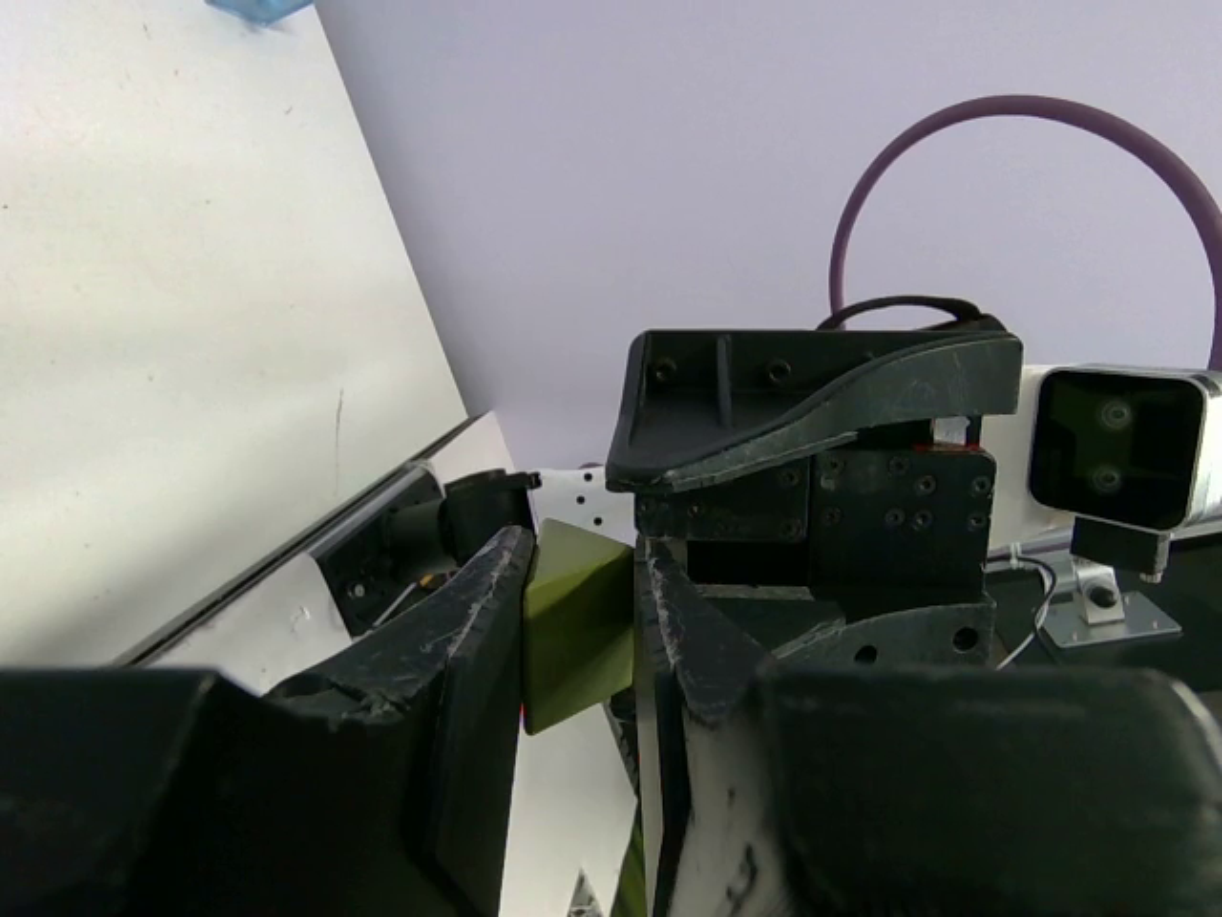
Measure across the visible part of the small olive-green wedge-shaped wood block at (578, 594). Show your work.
Real size ≈ 3.6 cm
Opposite edges: (578, 528), (578, 711)
Size in the image = 711 - 528 = 183 px
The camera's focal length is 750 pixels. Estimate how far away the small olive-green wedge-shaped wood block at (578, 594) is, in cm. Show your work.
Distance from the camera = focal length · real size / size in the image = 750 · 3.6 / 183 = 14.8 cm
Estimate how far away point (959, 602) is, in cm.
20.4
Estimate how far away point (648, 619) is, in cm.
10.0
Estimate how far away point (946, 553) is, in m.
0.212
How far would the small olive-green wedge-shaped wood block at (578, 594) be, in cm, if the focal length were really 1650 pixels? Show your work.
Distance from the camera = focal length · real size / size in the image = 1650 · 3.6 / 183 = 32.5 cm
